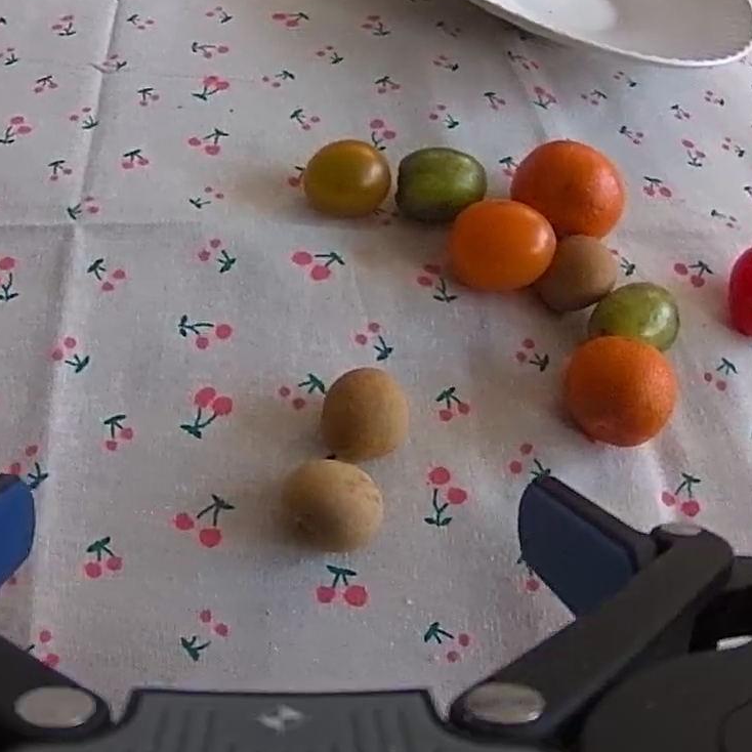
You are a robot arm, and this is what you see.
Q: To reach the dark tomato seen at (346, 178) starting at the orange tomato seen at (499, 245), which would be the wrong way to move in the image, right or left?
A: right
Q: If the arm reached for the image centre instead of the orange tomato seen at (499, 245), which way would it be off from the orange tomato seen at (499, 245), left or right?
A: left
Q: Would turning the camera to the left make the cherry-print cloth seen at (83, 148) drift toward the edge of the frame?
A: no
